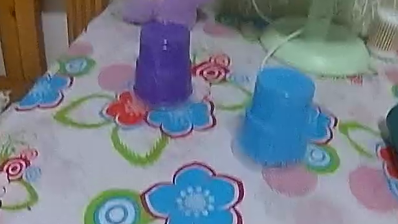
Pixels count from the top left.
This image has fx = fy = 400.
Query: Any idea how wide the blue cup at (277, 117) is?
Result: 0.059 m.
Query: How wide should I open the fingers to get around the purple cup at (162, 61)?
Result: 0.058 m.
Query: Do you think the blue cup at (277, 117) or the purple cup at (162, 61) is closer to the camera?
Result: The blue cup.
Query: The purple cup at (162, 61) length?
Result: 0.091 m.
